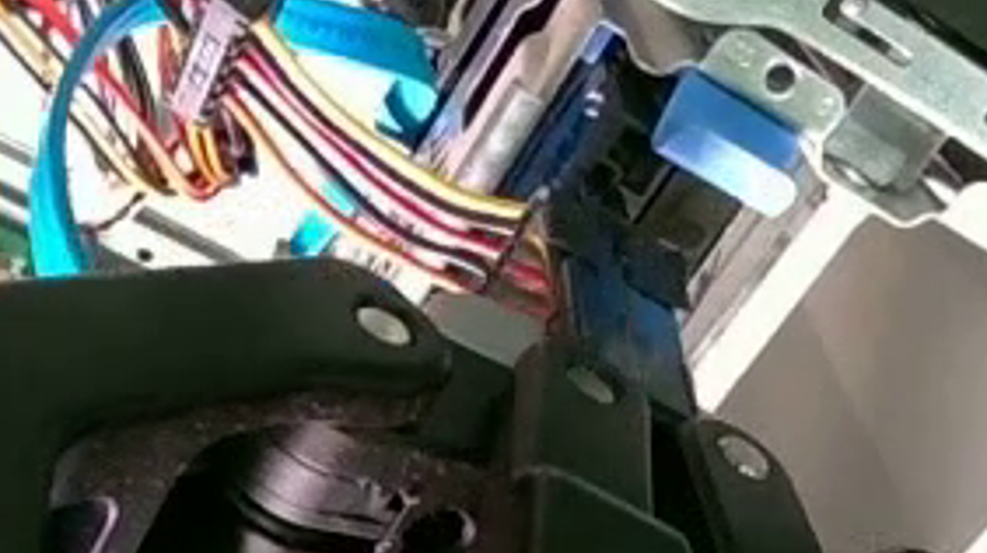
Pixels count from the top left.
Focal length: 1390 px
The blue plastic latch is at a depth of 15.5 cm.
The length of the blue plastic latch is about 1.7 cm.
